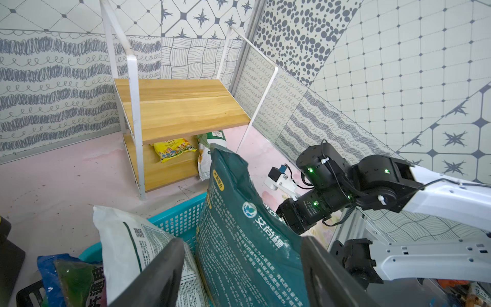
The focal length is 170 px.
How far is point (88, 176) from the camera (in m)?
0.446
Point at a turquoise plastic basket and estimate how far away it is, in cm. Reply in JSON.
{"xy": [176, 221], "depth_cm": 37.5}
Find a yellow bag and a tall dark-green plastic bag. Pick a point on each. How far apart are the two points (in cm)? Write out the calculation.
Yellow bag: at (171, 148), depth ≈ 50.9 cm
Tall dark-green plastic bag: at (248, 246), depth ≈ 18.5 cm
Offset across the image ≈ 23.8 cm
Depth offset = 50.9 - 18.5 = 32.4 cm
Total distance = √(offset across the image² + depth offset²) = √(23.8² + 32.4²) = 40.2 cm
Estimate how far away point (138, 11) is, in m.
0.434
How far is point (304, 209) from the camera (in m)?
0.358
